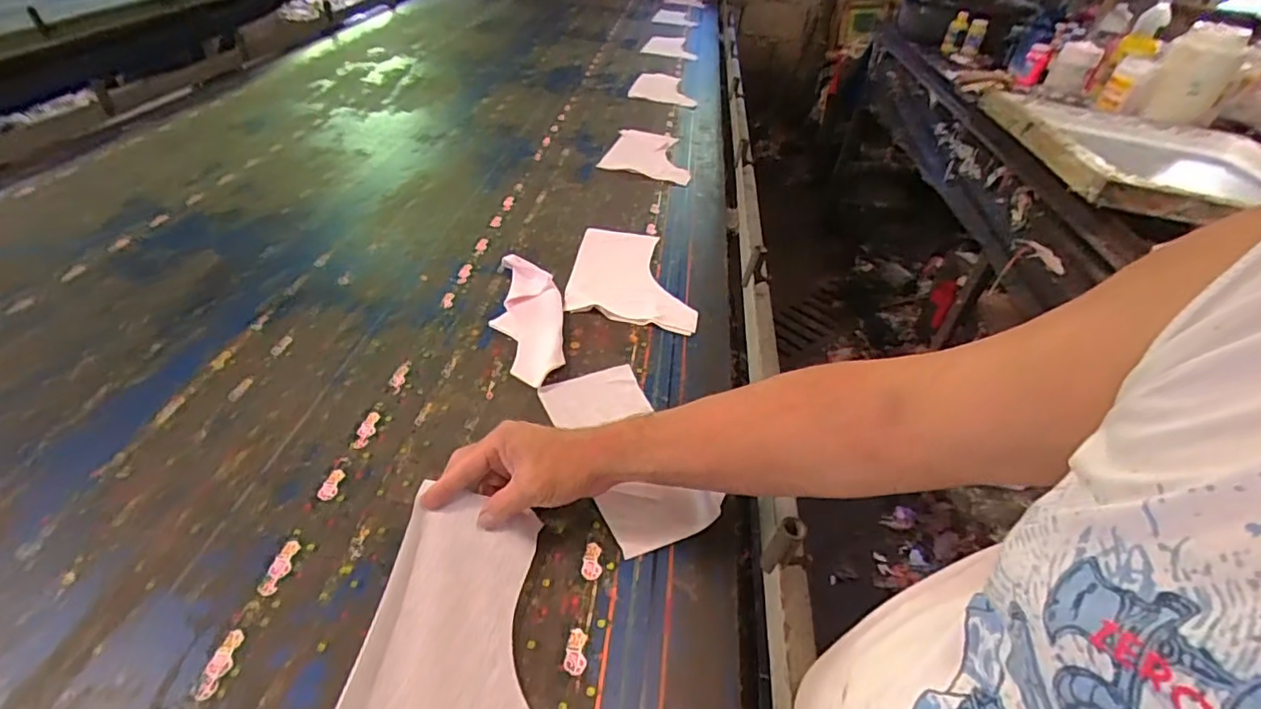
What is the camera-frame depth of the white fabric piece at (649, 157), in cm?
121.9
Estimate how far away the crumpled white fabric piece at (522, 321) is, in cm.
73.5
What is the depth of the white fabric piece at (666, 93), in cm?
157.6
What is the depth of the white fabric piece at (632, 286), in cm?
83.7
